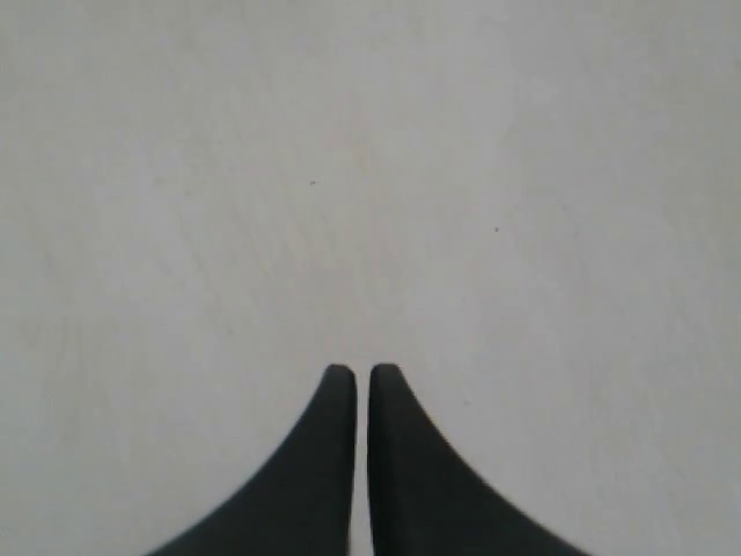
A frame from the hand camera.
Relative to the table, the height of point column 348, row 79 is 0 millimetres.
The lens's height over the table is 161 millimetres.
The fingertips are 46 millimetres off the table.
